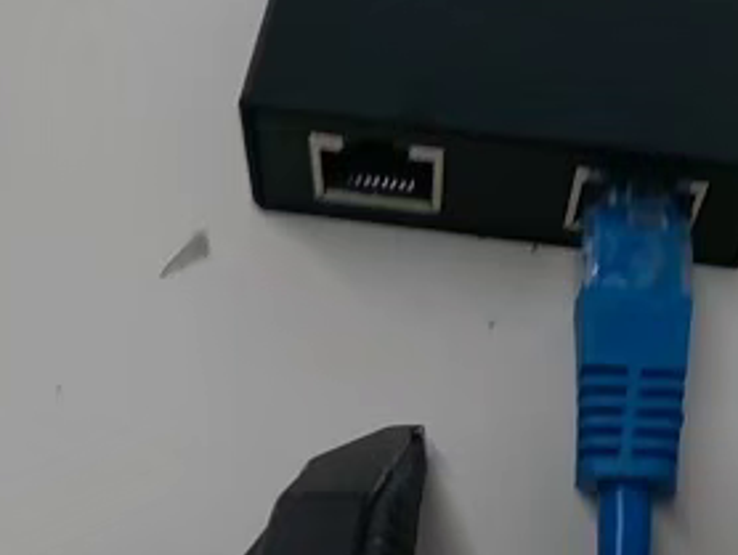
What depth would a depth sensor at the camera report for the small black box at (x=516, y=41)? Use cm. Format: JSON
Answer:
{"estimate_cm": 11.6}
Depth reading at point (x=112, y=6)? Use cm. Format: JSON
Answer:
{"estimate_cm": 14.4}
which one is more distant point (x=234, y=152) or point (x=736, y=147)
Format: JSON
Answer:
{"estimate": "point (x=234, y=152)"}
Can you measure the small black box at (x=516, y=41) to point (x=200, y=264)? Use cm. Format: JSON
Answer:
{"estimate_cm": 4.4}
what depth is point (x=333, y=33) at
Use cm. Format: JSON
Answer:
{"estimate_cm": 11.6}
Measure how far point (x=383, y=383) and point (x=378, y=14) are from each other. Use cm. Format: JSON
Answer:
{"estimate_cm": 4.0}
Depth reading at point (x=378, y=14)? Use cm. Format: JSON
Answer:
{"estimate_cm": 11.8}
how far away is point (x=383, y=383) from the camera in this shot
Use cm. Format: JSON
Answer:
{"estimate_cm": 11.5}
